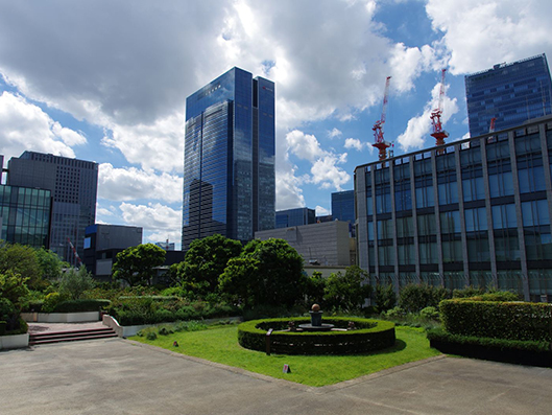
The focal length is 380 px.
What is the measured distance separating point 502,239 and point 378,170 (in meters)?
18.6

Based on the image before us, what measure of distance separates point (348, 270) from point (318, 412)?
2741 centimetres

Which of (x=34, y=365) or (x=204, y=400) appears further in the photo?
(x=34, y=365)

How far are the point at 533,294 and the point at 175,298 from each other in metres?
36.7

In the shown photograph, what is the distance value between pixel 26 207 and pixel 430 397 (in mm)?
82651

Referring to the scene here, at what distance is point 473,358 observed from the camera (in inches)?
645

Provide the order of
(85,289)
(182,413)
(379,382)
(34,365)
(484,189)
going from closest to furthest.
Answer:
(182,413) → (379,382) → (34,365) → (85,289) → (484,189)

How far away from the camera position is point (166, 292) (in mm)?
47382

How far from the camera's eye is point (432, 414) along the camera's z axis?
9.62m

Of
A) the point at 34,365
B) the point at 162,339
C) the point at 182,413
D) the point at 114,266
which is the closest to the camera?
the point at 182,413

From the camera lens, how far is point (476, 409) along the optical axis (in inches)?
393

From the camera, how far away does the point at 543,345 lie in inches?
569

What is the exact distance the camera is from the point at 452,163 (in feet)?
152

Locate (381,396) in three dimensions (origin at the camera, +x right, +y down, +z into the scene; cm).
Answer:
(314, 561, 1120)

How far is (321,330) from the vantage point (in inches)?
848

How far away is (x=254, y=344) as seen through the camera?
60.9 ft

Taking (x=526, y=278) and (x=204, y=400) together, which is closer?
(x=204, y=400)

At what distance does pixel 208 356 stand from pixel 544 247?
124 ft

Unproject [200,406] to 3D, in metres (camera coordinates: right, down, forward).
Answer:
(-2.10, 5.56, 10.77)

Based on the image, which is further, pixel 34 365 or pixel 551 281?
pixel 551 281

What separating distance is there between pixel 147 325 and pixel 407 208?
36319mm

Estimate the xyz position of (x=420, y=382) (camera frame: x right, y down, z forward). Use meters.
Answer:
(4.90, 5.92, 12.77)

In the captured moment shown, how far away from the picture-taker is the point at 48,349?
2113 cm
